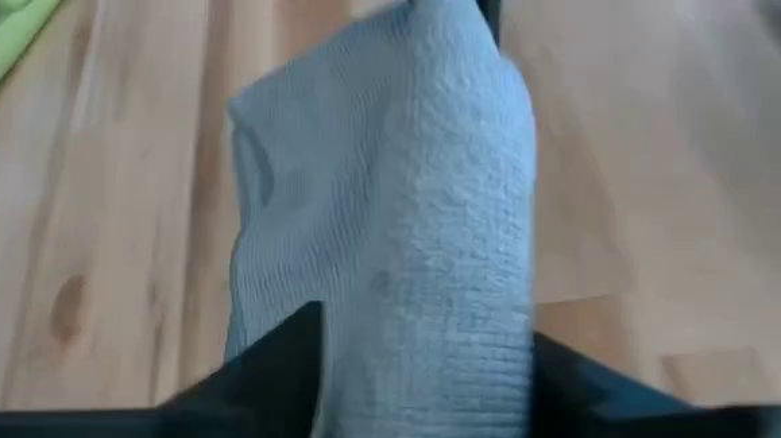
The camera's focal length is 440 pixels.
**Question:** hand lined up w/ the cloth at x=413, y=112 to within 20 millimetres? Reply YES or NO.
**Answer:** NO

